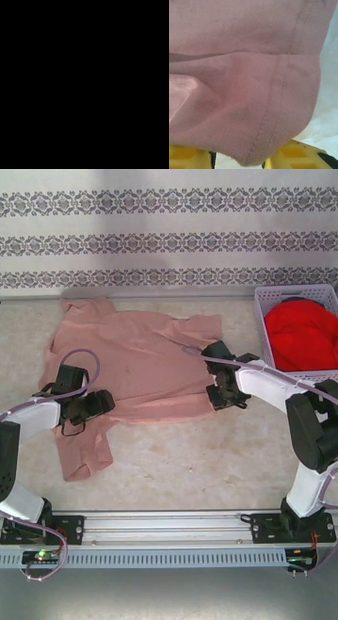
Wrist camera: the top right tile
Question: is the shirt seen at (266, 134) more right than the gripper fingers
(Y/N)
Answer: Y

